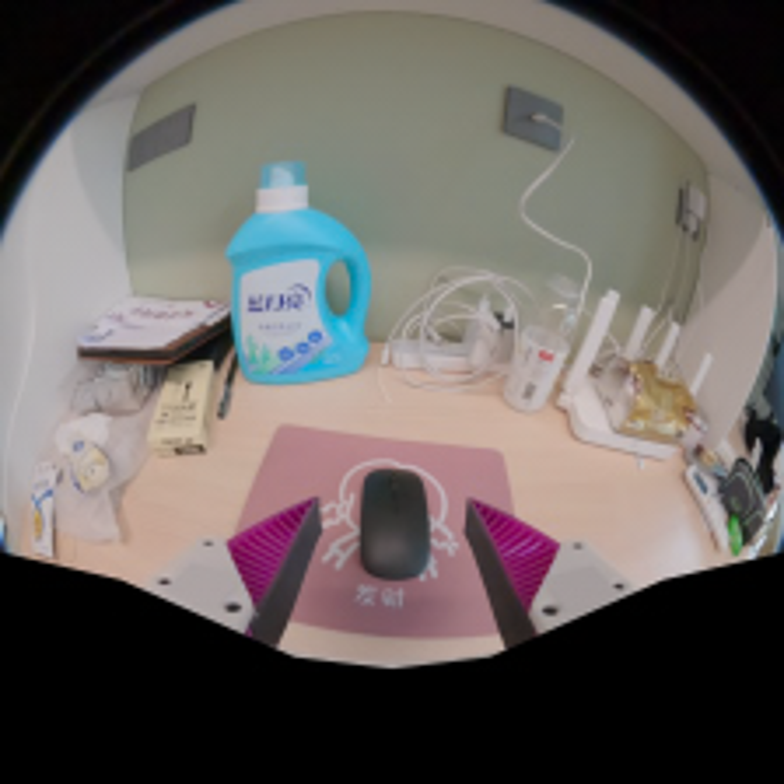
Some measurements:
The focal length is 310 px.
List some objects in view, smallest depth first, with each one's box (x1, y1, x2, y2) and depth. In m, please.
1. pink mouse pad: [238, 427, 511, 637], 0.207 m
2. black computer mouse: [360, 469, 430, 581], 0.244 m
3. beige small box: [147, 360, 214, 455], 0.278 m
4. white tube: [564, 290, 620, 396], 0.304 m
5. blue detergent bottle: [228, 161, 371, 385], 0.348 m
6. white tube: [623, 308, 654, 360], 0.359 m
7. white wifi router: [556, 290, 710, 458], 0.380 m
8. white power strip: [388, 326, 514, 374], 0.404 m

